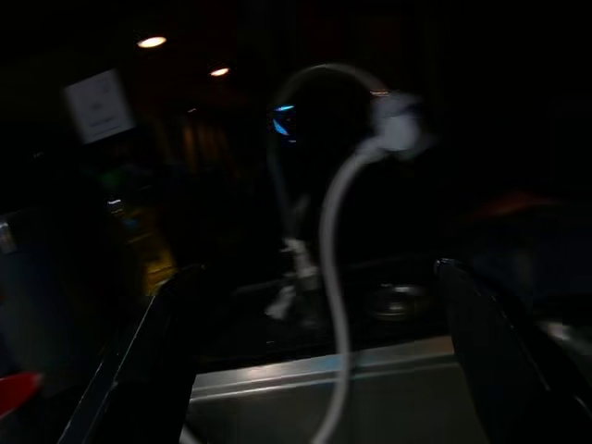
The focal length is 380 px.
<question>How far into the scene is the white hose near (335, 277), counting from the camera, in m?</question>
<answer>~0.407 meters</answer>
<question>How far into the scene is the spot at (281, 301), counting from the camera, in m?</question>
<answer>~0.439 meters</answer>
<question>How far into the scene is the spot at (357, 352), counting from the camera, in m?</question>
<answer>~0.429 meters</answer>
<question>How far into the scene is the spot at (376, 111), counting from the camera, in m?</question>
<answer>~0.334 meters</answer>
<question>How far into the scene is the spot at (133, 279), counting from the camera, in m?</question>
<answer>~0.512 meters</answer>
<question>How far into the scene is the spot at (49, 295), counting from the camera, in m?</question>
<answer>~0.469 meters</answer>
